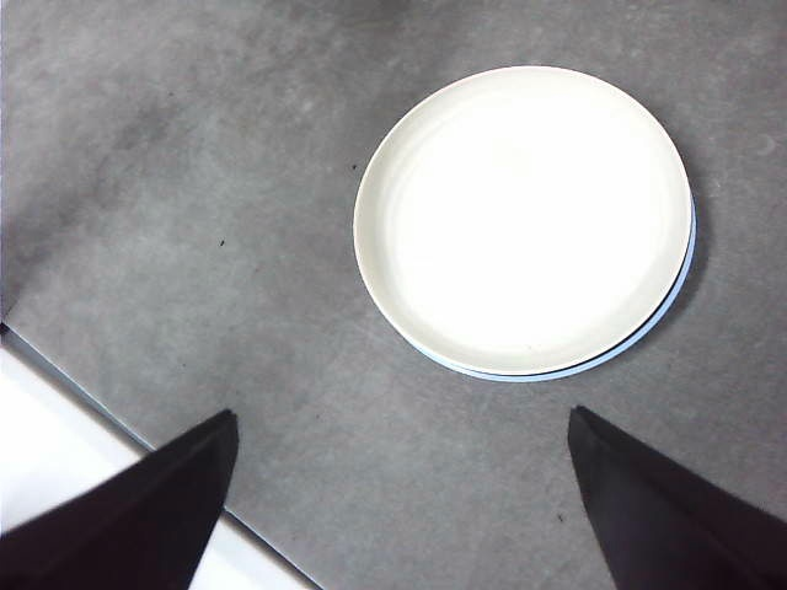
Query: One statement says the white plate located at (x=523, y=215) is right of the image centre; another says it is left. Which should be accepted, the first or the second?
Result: The first.
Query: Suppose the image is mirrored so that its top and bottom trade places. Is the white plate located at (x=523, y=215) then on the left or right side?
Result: Right.
